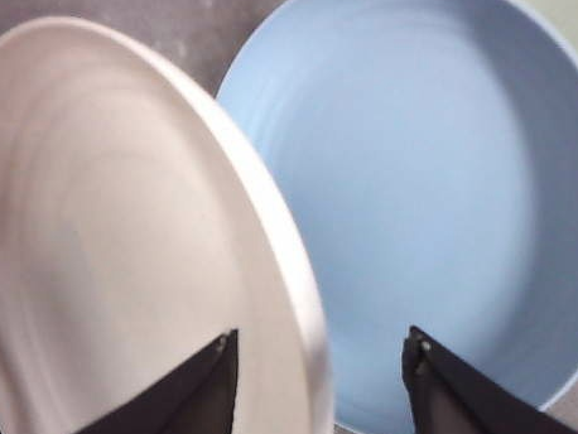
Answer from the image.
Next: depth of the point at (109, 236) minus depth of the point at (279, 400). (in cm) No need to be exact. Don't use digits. Seven centimetres
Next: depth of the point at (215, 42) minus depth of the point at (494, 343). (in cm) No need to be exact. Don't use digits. Sixteen centimetres
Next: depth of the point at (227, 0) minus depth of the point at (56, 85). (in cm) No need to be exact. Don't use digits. Twenty centimetres
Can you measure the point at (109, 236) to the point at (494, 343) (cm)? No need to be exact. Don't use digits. Sixteen centimetres
